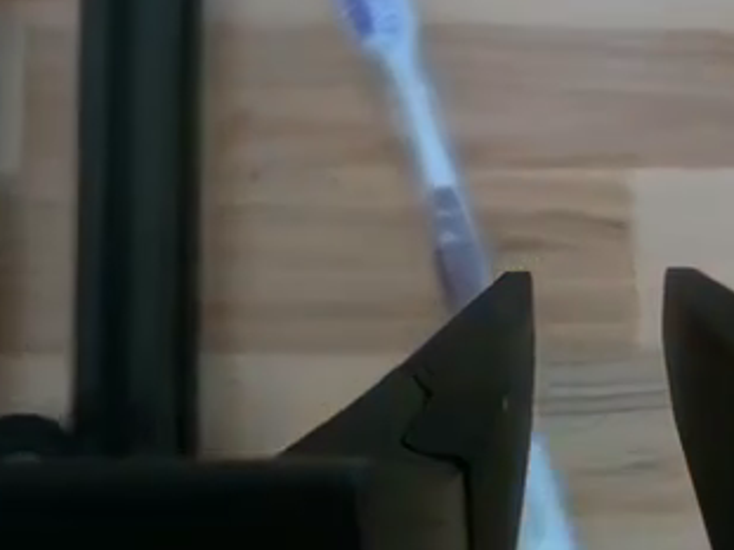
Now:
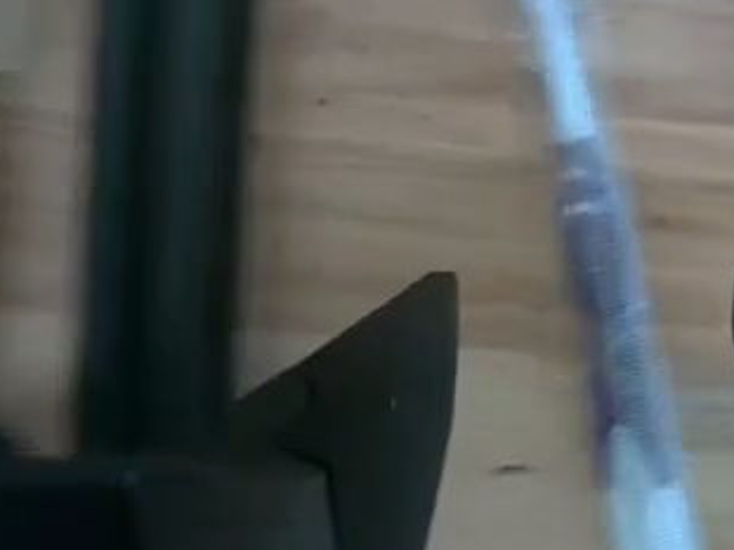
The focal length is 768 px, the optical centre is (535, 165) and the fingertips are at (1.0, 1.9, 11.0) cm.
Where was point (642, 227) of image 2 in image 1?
[494, 250]
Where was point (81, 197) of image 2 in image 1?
[73, 262]
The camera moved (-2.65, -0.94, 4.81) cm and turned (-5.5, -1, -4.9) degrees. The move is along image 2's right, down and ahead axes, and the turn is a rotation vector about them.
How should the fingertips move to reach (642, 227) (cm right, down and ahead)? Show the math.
Same point in image 1: (494, 250)
Lens distortion: small
Corrected for the turn = (494, 250) rotated by (5.5, 1, 4.9) degrees = (504, 173)
Shift in x = 504 − 642 = -138 px
Pixels from centre = 504 − 535 = -31 px
Depth = (focal length × move right − pixels from centre × move ahead) / shift = (768 × (-2.65) − (-31) × 4.81) / (-138) = (-2035.2 − (-149.11)) / (-138) = -1886.09 / (-138) = 13.7 cm
Right of the camera = (x − centre x) × depth / focal length = (642 − 535) × 13.7 / 768 = 1.9 cm
Down from the camera = (y − centre y) × depth / focal length = (227 − 165) × 13.7 / 768 = 1.1 cm
Offset = (right, down, depth) − fingertips = (1.9, 1.1, 13.7) − (1.0, 1.9, 11.0) = (0.9, -0.8, 2.7) cm
Would closing now pinch that exact spot? no
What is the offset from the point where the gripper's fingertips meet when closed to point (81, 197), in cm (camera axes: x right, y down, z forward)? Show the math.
Same point in image 1: (73, 262)
Lens distortion: small
Corrected for the turn = (73, 262) rotated by (5.5, 1, 4.9) degrees = (90, 149)
Shift in y = 149 − 197 = -48 px
Pixels from centre = 149 − 165 = -16 px
Depth = (focal length × move down − pixels from centre × move ahead) / shift = (768 × (-0.94) − (-16) × 4.81) / (-48) = (-721.92 − (-76.96)) / (-48) = -644.96 / (-48) = 13.4 cm
Right of the camera = (x − centre x) × depth / focal length = (81 − 535) × 13.4 / 768 = -7.9 cm
Down from the camera = (y − centre y) × depth / focal length = (197 − 165) × 13.4 / 768 = 0.6 cm
Offset = (right, down, depth) − fingertips = (-7.9, 0.6, 13.4) − (1.0, 1.9, 11.0) = (-8.9, -1.3, 2.4) cm
Would closing now pinch that exact spot? no
